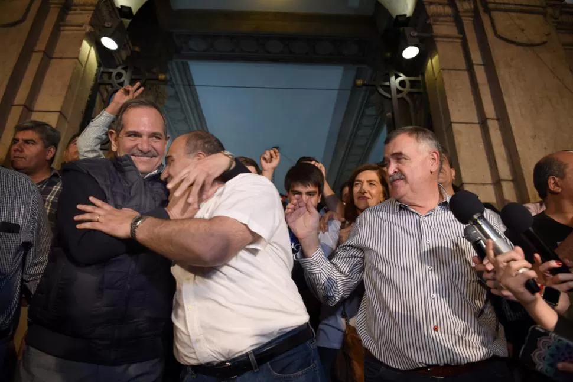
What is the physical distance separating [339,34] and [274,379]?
22.0ft

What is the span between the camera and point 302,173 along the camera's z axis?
2.93 m

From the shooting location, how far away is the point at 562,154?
2.38 metres

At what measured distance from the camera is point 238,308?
1.18 m

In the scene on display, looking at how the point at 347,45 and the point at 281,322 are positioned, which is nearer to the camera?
the point at 281,322

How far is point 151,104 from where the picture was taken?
1857 millimetres

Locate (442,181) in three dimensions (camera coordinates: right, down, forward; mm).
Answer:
(1047, -62, 2488)

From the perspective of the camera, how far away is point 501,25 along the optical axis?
4.13 metres

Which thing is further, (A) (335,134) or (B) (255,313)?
(A) (335,134)

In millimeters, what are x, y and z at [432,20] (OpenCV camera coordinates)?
(1762, -2047, 4457)

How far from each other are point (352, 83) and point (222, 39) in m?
3.17

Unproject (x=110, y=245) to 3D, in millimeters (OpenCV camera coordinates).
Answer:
(-601, 187, 1264)

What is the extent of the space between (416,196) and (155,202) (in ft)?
4.07

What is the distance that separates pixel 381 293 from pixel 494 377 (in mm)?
527

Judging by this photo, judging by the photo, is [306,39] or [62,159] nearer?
[62,159]

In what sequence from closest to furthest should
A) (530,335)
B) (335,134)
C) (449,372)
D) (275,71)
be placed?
(530,335), (449,372), (275,71), (335,134)

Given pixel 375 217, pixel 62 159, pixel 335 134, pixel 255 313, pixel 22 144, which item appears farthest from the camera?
pixel 335 134

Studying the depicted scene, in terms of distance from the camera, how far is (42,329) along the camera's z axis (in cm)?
137

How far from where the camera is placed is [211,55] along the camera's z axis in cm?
717

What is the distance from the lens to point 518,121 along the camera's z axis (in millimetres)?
3580

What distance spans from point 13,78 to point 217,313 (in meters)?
4.05

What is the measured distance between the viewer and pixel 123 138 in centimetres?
174

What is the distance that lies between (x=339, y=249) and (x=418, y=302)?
54 centimetres
